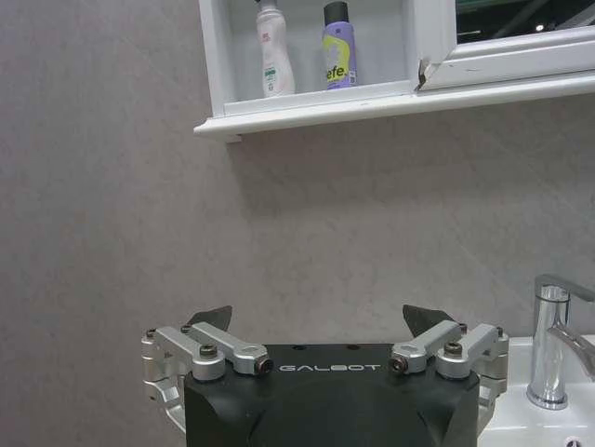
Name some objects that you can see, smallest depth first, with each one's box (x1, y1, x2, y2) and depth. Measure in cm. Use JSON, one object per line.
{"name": "purple bottle", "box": [323, 2, 357, 89], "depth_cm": 49.6}
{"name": "white wall cabinet", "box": [195, 0, 595, 142], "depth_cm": 50.5}
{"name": "white sink", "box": [479, 338, 595, 447], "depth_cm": 50.5}
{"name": "white bottle", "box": [256, 0, 296, 98], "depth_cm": 51.0}
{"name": "chrome faucet", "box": [527, 275, 595, 410], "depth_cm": 52.4}

